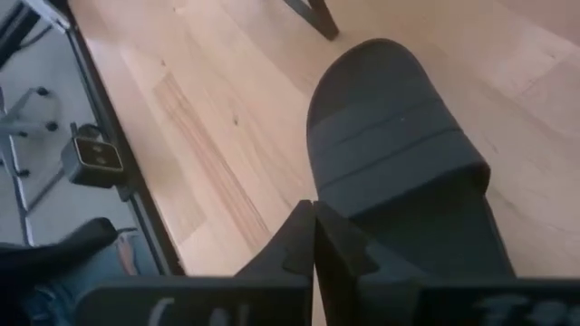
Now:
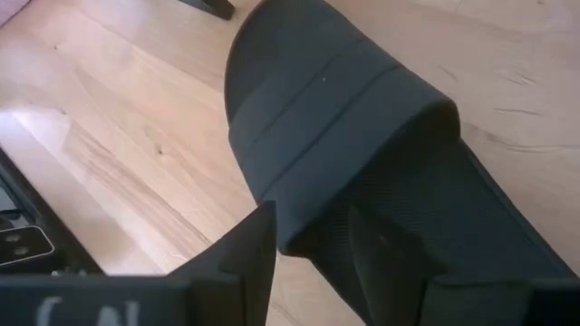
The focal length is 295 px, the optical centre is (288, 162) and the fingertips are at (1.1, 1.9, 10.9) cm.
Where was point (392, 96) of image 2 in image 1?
[448, 148]
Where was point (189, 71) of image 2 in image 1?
[283, 68]
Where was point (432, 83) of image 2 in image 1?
[478, 149]
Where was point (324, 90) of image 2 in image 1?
[400, 126]
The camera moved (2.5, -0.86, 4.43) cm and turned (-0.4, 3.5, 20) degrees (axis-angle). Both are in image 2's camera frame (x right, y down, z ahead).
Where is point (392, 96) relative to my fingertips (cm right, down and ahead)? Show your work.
Same point in image 1: (448, 148)
Lens distortion: small
Without the rotation = (448, 148) rotated by (0.4, -3.5, -20) degrees = (412, 97)
Parallax in x = 412 - 392 = 20 px
Pixels from centre = 412 - 288 = 124 px
Depth = (focal length * move right - pixels from centre * move ahead) / parallax = (295 * 2.5 - 124 * 4.43) / 20 = (737.5 - 549.32) / 20 = 188.18 / 20 = 9.4 cm
Right of the camera = (x - centre x) * depth / focal length = (392 - 288) * 9.4 / 295 = 3.3 cm
Down from the camera = (y - centre y) * depth / focal length = (96 - 162) * 9.4 / 295 = -2.1 cm
Offset = (right, down, depth) - fingertips = (3.3, -2.1, 9.4) - (1.1, 1.9, 10.9) = (2.2, -4.0, -1.5) cm
Between the fingers? no
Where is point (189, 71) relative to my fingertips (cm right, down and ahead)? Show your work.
Same point in image 1: (283, 68)
Lens distortion: small
Without the rotation = (283, 68) rotated by (0.4, -3.5, -20) degrees = (233, 76)
Parallax in x = 233 - 189 = 44 px
Pixels from centre = 233 - 288 = -55 px
Depth = (focal length * move right - pixels from centre * move ahead) / parallax = (295 * 2.5 - (-55) * 4.43) / 44 = (737.5 - (-243.65)) / 44 = 981.15 / 44 = 22.3 cm
Right of the camera = (x - centre x) * depth / focal length = (189 - 288) * 22.3 / 295 = -7.5 cm
Down from the camera = (y - centre y) * depth / focal length = (71 - 162) * 22.3 / 295 = -6.9 cm
Offset = (right, down, depth) - fingertips = (-7.5, -6.9, 22.3) - (1.1, 1.9, 10.9) = (-8.6, -8.8, 11.4) cm
Between the fingers? no
